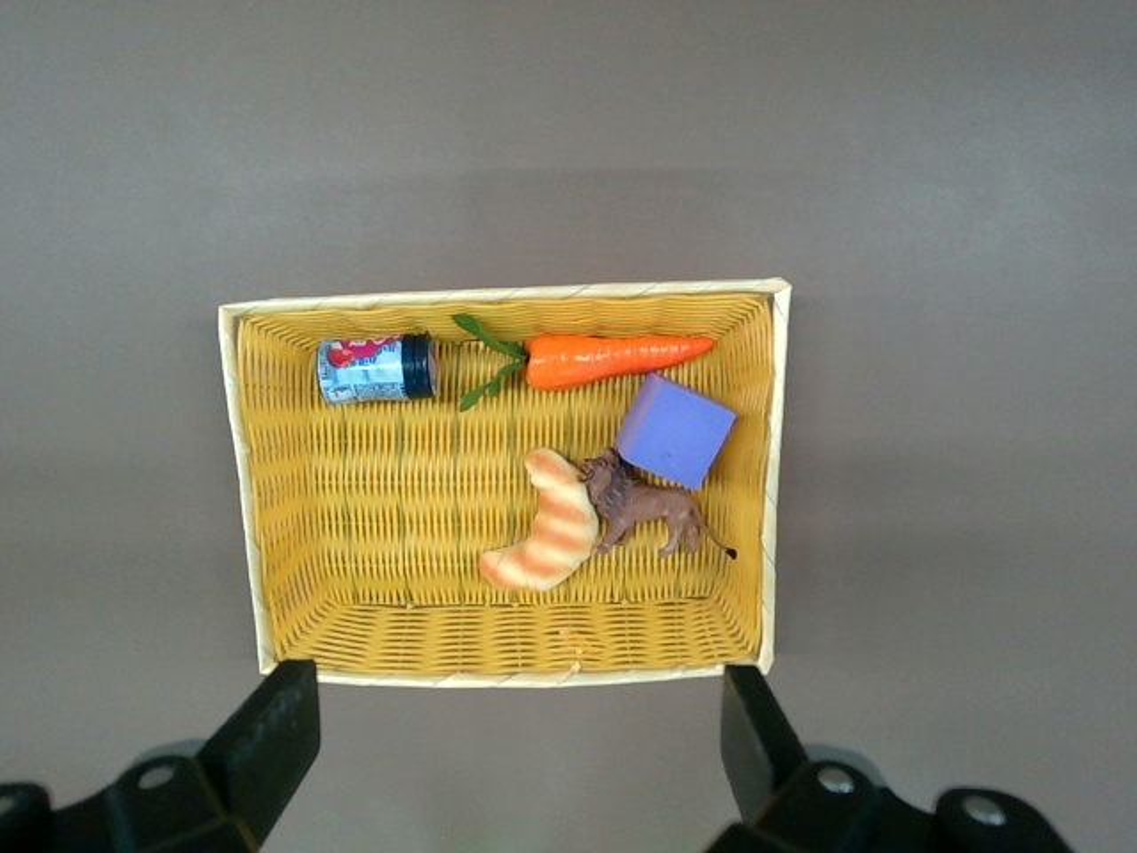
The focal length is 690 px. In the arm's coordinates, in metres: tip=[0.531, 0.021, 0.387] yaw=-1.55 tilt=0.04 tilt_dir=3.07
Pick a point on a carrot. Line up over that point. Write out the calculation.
Carrot: at (558, 363)
Going straight down, the gripper lands at: (556, 428)
Error right in the image: about 0.003 m
Error up in the image: about 0.053 m
Image right, in the arm's axes = (cos(yaw), sin(yaw)) = (cos(-1.55), sin(-1.55)) = (0.021, -1.000)
Image up, in the arm's axes = (-sin(yaw), cos(yaw)) = (1.000, 0.021)
Move = error right * image right + error up * image up = 0.003 * (0.021, -1.000) + 0.053 * (1.000, 0.021) = (0.053, -0.002) m
New position = tip + move = (0.531, 0.021) + (0.053, -0.002) = (0.584, 0.019) m
Distance to move = sqrt(0.053^2 + (-0.002)^2) = 0.053 m
Lined up to begin with (within 0.02 m)? 0.053 >= 0.02, so no
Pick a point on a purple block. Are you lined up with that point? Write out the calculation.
Purple block: at (672, 430)
Going straight down, the gripper lands at: (556, 428)
Error right in the image: about 0.081 m
Error up in the image: about 0.006 m
Image right, in the arm's axes = (cos(yaw), sin(yaw)) = (cos(-1.55), sin(-1.55)) = (0.021, -1.000)
Image up, in the arm's axes = (-sin(yaw), cos(yaw)) = (1.000, 0.021)
Move = error right * image right + error up * image up = 0.081 * (0.021, -1.000) + 0.006 * (1.000, 0.021) = (0.008, -0.081) m
New position = tip + move = (0.531, 0.021) + (0.008, -0.081) = (0.539, -0.060) m
Distance to move = sqrt(0.008^2 + (-0.081)^2) = 0.081 m
Lined up (within 0.02 m)? 0.081 >= 0.02, so no
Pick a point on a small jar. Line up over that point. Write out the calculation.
Small jar: at (377, 368)
Going straight down, the gripper lands at: (556, 428)
Error right in the image: about -0.124 m
Error up in the image: about 0.053 m
Image right, in the arm's axes = (cos(yaw), sin(yaw)) = (cos(-1.55), sin(-1.55)) = (0.021, -1.000)
Image up, in the arm's axes = (-sin(yaw), cos(yaw)) = (1.000, 0.021)
Move = error right * image right + error up * image up = -0.124 * (0.021, -1.000) + 0.053 * (1.000, 0.021) = (0.050, 0.125) m
New position = tip + move = (0.531, 0.021) + (0.050, 0.125) = (0.581, 0.146) m
Distance to move = sqrt(0.050^2 + 0.125^2) = 0.135 m
Lined up to begin with (within 0.02 m)? 0.135 >= 0.02, so no
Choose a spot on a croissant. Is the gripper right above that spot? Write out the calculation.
Croissant: at (565, 525)
Going straight down, the gripper lands at: (556, 428)
Error right in the image: about 0.007 m
Error up in the image: about -0.070 m
Image right, in the arm's axes = (cos(yaw), sin(yaw)) = (cos(-1.55), sin(-1.55)) = (0.021, -1.000)
Image up, in the arm's axes = (-sin(yaw), cos(yaw)) = (1.000, 0.021)
Move = error right * image right + error up * image up = 0.007 * (0.021, -1.000) + (-0.070) * (1.000, 0.021) = (-0.070, -0.008) m
New position = tip + move = (0.531, 0.021) + (-0.070, -0.008) = (0.461, 0.013) m
Distance to move = sqrt((-0.070)^2 + (-0.008)^2) = 0.070 m
Lined up (within 0.02 m)? 0.070 >= 0.02, so no
